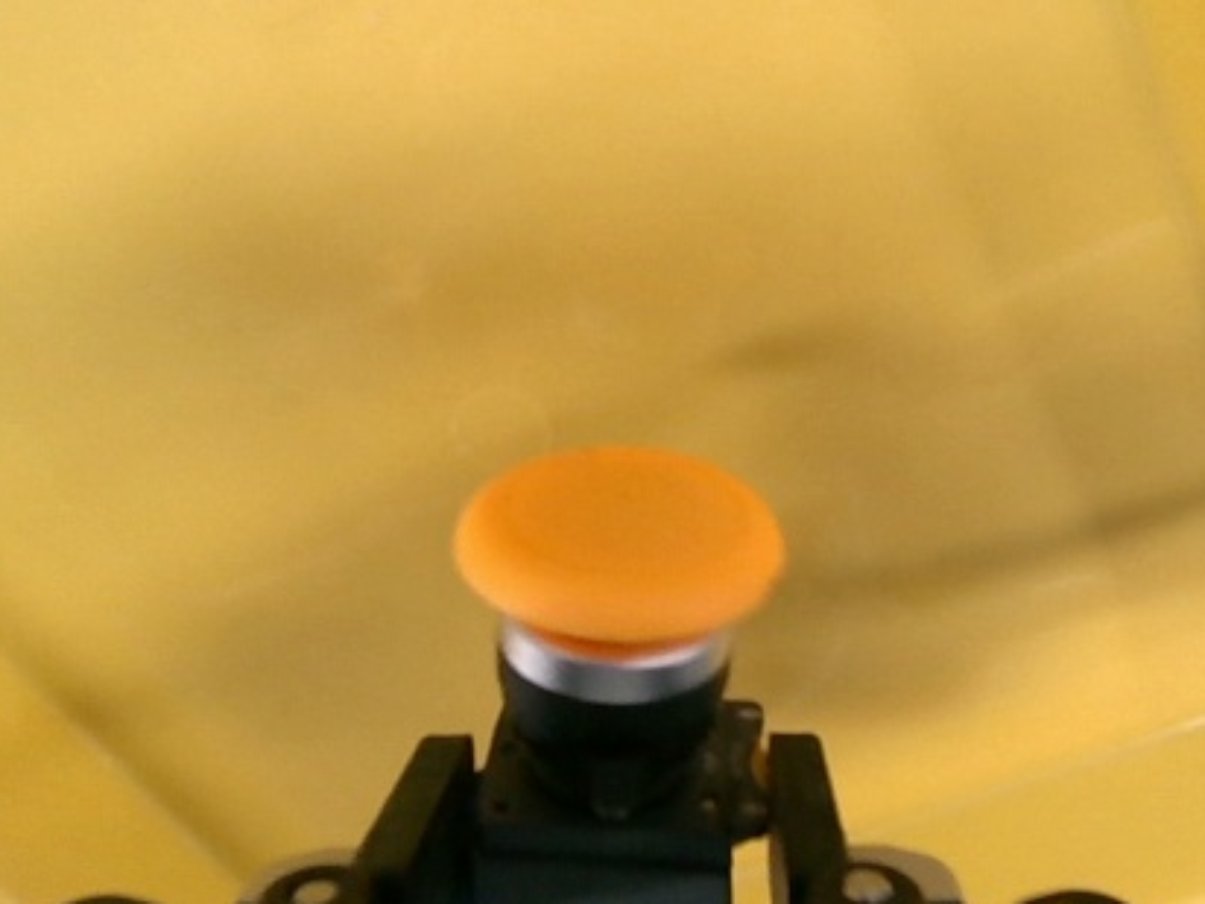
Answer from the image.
Which border of the frame, right or left, lies furthest from the yellow tray seen at 273,124?

Right

Seen through the front of a slide of this image, which side holds the yellow tray seen at 273,124, left or right?

Left

